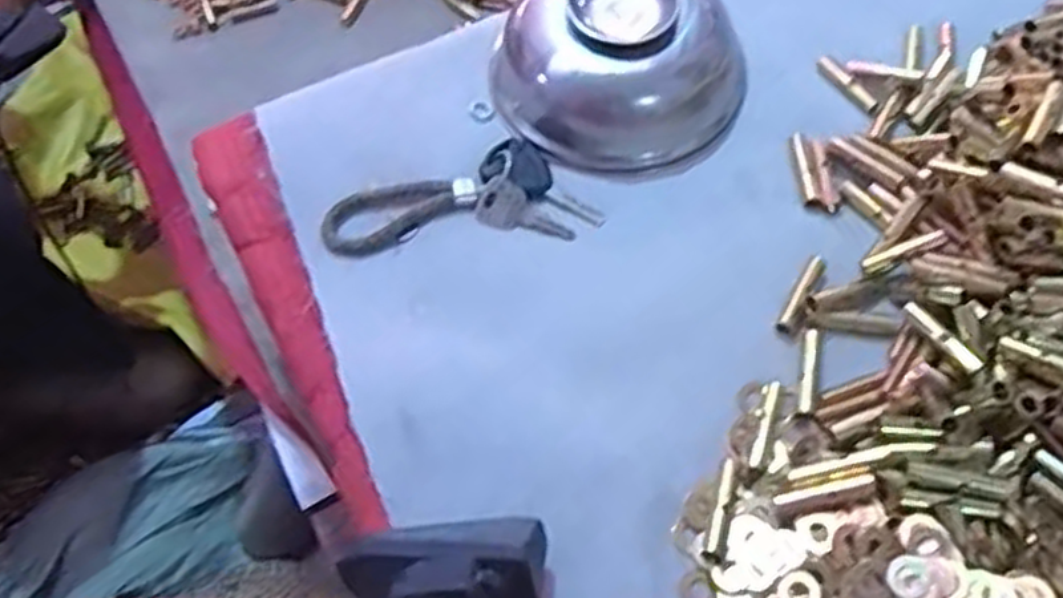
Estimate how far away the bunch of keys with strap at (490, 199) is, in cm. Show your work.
Edges: (320, 238), (602, 215)
Actual span ~ 14.7 cm
Span in the image = sqrt((602 - 320)**2 + (238 - 215)**2) = 283 px
Focal length ~ 930 px
Depth = focal length * actual span / span in the image = 930 * 14.7 / 283 = 48.3 cm
